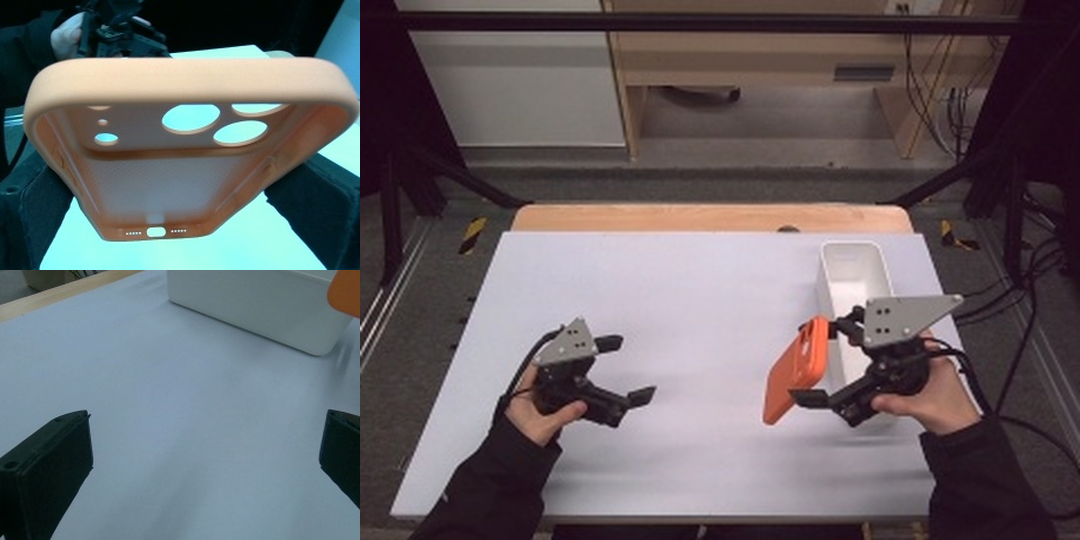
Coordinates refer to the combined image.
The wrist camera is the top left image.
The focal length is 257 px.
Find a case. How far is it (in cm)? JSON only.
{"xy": [192, 150], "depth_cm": 8.0}
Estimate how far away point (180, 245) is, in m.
0.276
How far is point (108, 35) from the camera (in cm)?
29.8
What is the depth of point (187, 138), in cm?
7.4
